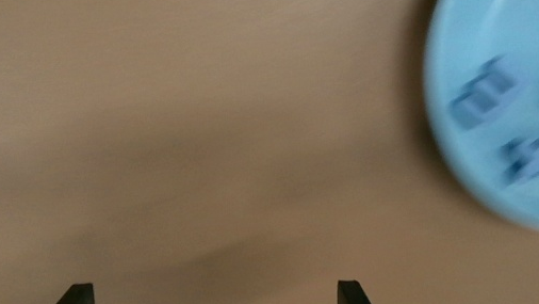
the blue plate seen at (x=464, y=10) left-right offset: right: 5.3 inches
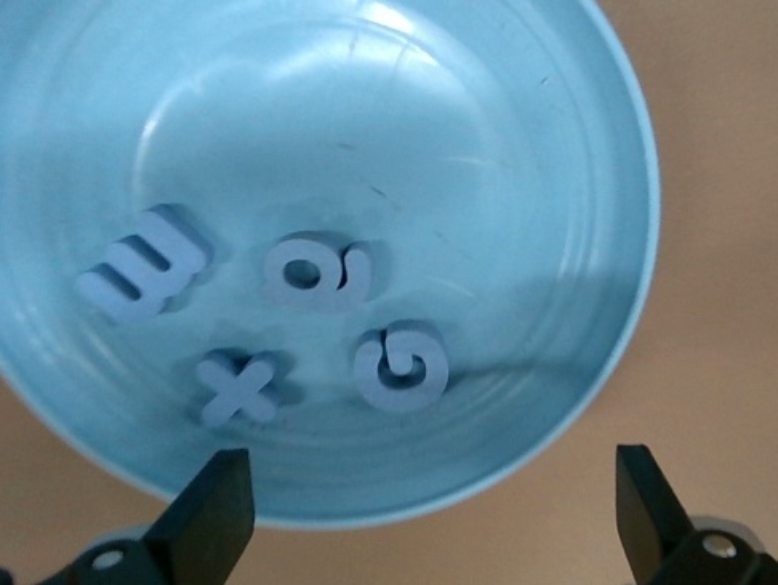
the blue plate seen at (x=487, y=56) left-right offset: right: 0.6 inches
